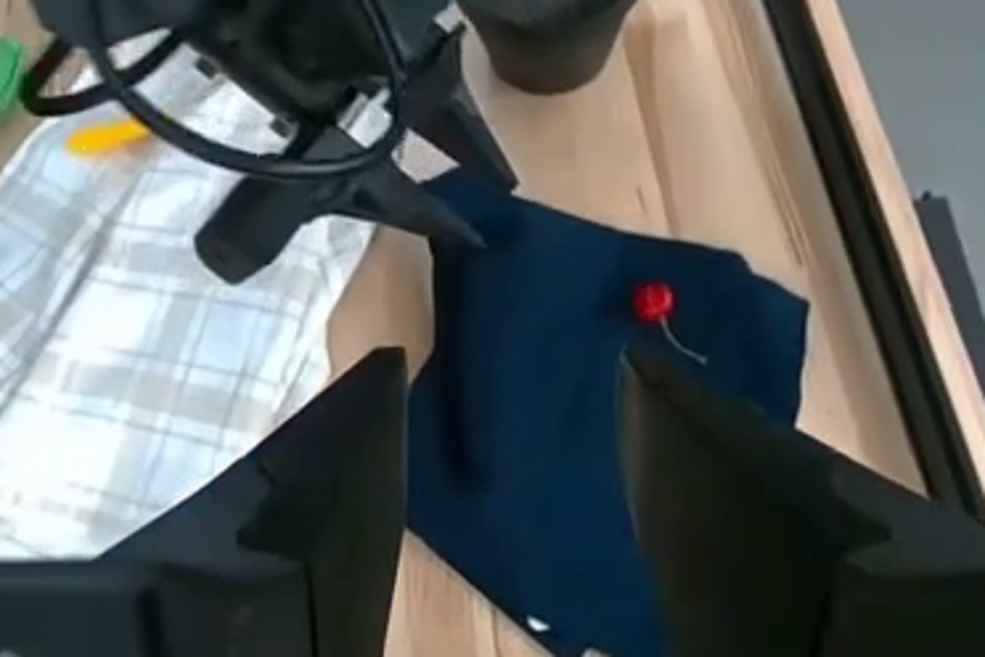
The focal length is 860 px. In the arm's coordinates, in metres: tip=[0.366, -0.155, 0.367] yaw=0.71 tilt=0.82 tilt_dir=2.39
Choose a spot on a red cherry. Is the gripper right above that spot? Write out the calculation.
Red cherry: pixel (652, 298)
Where the gripper would land: (547, 581)
Gap right in the picture ≈ 0.066 m
Gap up in the picture ≈ 0.148 m
Picture right, in the arm's axes = (cos(yaw), sin(yaw)) = (cos(0.71), sin(0.71)) = (0.758, 0.652)
Picture up, in the arm's axes = (-sin(yaw), cos(yaw)) = (-0.652, 0.758)
Move = gap right · picture right + gap up · picture up = 0.066 · (0.758, 0.652) + 0.148 · (-0.652, 0.758) = (-0.046, 0.155) m
Target = tip + move = (0.366, -0.155) + (-0.046, 0.155) = (0.320, 0.000) m
Length of the move = √((-0.046)² + 0.155²) = 0.162 m
Lined up (within 0.02 m)? 0.162 ≥ 0.02, so no
